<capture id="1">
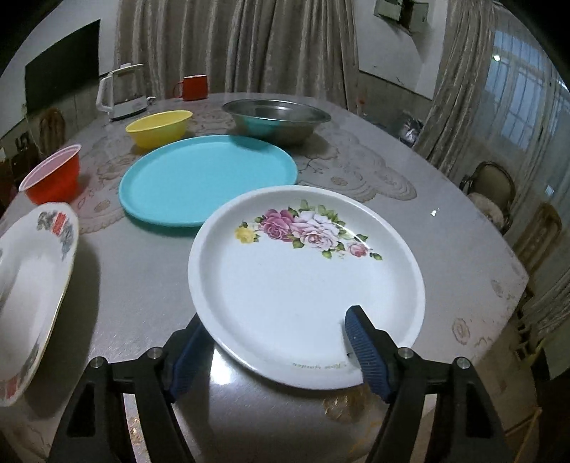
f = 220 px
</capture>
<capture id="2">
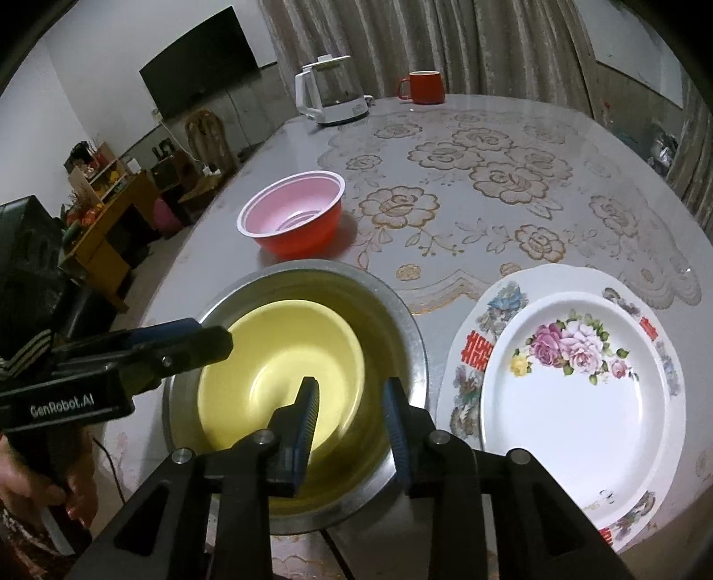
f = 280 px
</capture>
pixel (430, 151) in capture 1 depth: 168 centimetres
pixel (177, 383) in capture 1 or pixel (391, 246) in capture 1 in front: pixel (177, 383) in capture 1
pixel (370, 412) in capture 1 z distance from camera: 9 centimetres
